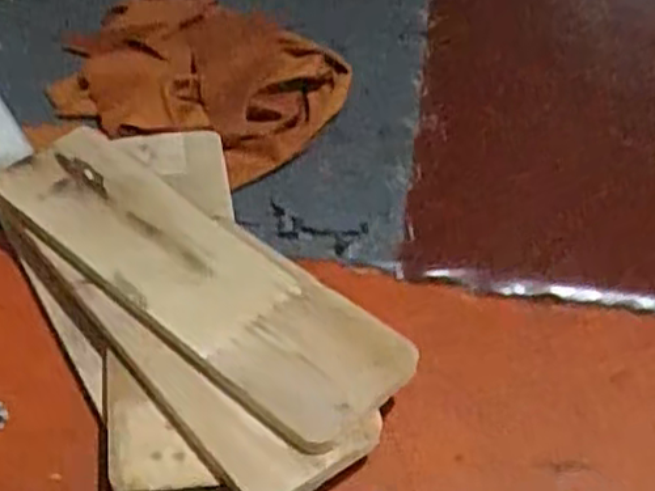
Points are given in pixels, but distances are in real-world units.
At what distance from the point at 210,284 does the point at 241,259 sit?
0.113 feet

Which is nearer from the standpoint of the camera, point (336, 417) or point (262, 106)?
point (336, 417)

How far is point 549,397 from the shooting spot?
2.288 ft

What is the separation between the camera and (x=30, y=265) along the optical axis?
752mm

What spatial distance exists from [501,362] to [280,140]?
1.161 feet

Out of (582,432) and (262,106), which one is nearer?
(582,432)

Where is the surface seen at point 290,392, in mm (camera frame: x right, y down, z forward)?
(-28, 106, 633)

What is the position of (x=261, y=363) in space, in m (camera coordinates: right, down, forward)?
(-0.051, 0.088, 0.650)

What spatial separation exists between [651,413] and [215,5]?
27.13 inches

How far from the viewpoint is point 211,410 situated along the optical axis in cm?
63.2

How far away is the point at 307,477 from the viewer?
60.5 cm

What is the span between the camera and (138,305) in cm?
68.3

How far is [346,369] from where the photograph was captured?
2.120 ft

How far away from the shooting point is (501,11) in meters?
1.282

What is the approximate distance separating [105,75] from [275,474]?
0.535m

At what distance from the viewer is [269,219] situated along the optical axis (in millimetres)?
845

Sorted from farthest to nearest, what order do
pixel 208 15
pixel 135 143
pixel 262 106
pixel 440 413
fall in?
pixel 208 15, pixel 262 106, pixel 135 143, pixel 440 413

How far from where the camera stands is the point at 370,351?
0.652 meters

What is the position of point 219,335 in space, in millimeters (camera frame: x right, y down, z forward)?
(-83, 69, 661)

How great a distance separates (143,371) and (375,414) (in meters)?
0.178

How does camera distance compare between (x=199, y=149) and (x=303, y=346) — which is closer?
(x=303, y=346)

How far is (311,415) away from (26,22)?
715mm

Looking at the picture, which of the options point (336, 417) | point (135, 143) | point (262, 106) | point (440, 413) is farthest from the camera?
point (262, 106)
